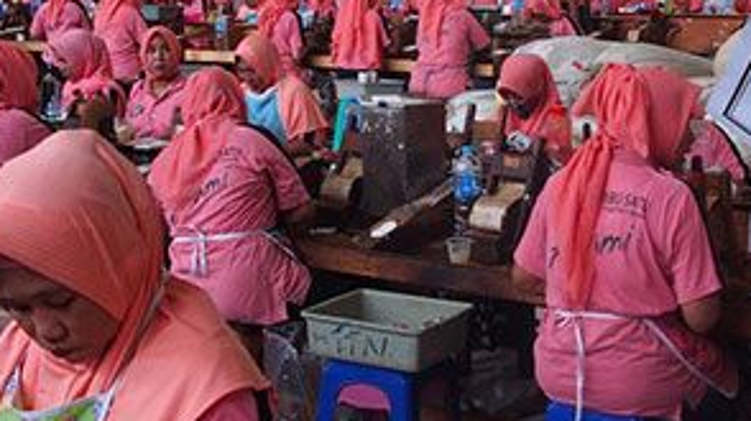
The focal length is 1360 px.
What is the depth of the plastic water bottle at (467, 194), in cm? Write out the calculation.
Edge pixels: (467, 142), (467, 234)
Real size ≈ 29.7 cm
Size in pixels = 234 − 142 = 92 px
Distance = focal length × real size ÷ size in pixels = 1360 × 29.7 ÷ 92 = 439.0 cm
